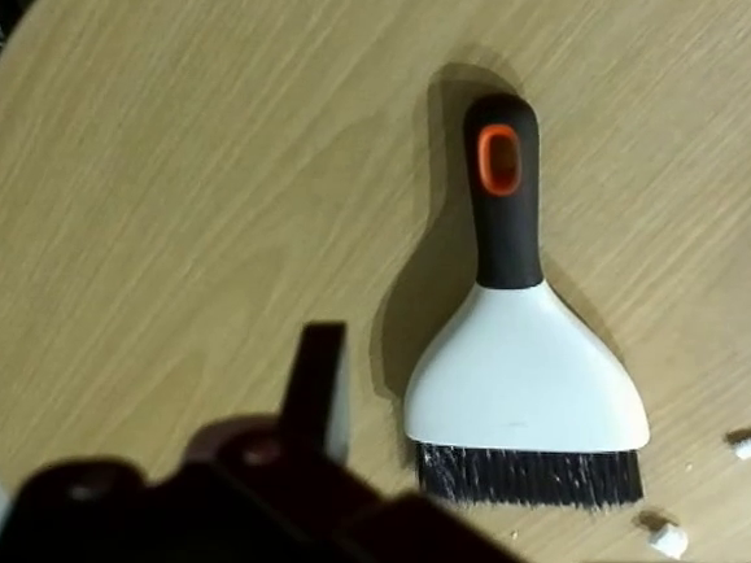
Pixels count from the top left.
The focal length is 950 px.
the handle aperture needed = 3.4 centimeters
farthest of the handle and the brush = the brush
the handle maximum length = 10.4 centimeters
